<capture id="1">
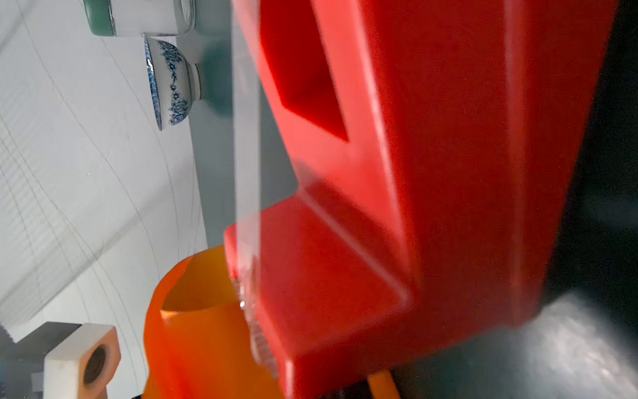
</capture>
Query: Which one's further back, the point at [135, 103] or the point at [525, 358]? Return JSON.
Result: {"value": "point at [135, 103]"}
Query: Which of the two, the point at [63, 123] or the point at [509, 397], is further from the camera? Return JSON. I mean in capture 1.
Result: {"value": "point at [63, 123]"}
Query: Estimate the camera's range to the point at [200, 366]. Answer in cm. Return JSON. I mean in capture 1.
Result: {"value_cm": 11.8}
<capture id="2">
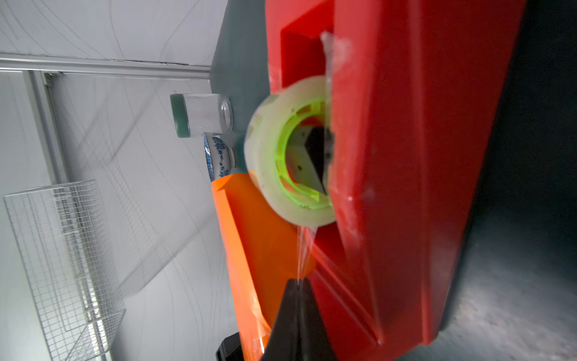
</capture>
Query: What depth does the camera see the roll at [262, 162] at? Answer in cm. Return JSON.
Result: {"value_cm": 6.5}
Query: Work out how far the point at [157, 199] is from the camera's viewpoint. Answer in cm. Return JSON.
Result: {"value_cm": 62.6}
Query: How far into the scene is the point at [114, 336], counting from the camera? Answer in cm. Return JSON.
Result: {"value_cm": 59.3}
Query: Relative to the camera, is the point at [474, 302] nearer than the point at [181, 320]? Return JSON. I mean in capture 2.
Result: {"value": true}
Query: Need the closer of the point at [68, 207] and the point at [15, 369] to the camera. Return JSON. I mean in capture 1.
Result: {"value": "point at [15, 369]"}
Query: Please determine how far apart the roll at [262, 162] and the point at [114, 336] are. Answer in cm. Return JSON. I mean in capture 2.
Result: {"value_cm": 86.7}
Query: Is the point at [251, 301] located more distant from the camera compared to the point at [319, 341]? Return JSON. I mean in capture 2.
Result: {"value": true}
